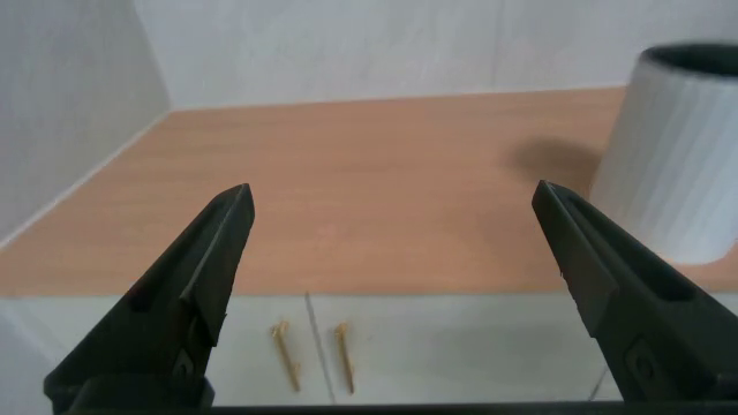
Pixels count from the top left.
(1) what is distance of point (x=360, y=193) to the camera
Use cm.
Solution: 59.2 cm.
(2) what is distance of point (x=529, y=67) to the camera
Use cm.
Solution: 88.0 cm.
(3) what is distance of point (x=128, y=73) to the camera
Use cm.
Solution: 81.1 cm.
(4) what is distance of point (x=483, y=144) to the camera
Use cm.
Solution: 70.7 cm.
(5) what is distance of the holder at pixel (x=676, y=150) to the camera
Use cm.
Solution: 36.9 cm.
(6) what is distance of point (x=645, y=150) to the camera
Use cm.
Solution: 39.3 cm.
